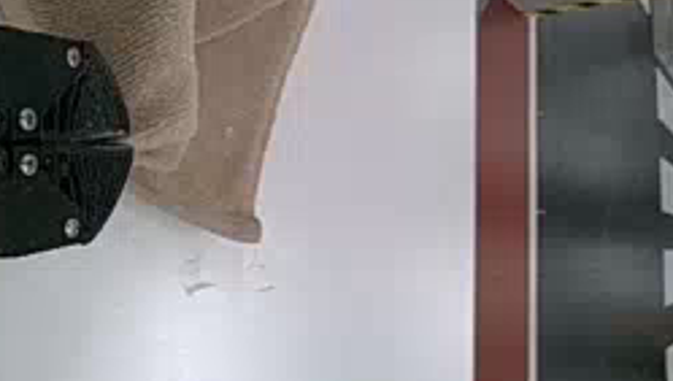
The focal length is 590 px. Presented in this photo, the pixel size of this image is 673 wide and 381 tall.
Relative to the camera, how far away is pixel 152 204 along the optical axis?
0.27m

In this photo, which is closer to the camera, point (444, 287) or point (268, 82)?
point (268, 82)

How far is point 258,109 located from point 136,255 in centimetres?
10.1

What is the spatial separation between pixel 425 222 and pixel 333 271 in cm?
12.4

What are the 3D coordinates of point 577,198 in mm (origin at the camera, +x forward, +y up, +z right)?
(3640, -45, 1476)

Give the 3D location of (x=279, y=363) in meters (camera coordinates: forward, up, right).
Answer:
(0.344, -0.098, -0.033)

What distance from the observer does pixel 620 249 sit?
177.75 inches

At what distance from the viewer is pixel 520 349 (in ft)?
9.26

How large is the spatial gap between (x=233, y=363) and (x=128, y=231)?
0.10 m

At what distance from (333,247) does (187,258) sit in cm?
11.7

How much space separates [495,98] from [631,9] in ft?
11.36

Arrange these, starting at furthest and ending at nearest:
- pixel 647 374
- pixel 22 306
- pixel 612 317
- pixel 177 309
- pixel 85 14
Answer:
pixel 647 374, pixel 612 317, pixel 177 309, pixel 22 306, pixel 85 14

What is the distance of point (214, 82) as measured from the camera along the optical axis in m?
0.30

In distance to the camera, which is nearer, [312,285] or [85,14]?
[85,14]

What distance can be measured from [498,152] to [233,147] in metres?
2.47

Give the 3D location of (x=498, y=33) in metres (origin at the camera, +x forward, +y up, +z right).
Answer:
(2.679, 0.729, 0.751)

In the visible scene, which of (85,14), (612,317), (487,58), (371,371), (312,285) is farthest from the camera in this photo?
(612,317)

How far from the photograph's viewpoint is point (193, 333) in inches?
11.68

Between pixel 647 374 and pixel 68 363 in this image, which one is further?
pixel 647 374

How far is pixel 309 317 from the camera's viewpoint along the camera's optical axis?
36.6cm

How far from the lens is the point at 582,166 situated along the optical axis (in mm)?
3775

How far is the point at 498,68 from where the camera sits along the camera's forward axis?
2.67 m

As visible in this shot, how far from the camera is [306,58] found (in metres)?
0.37
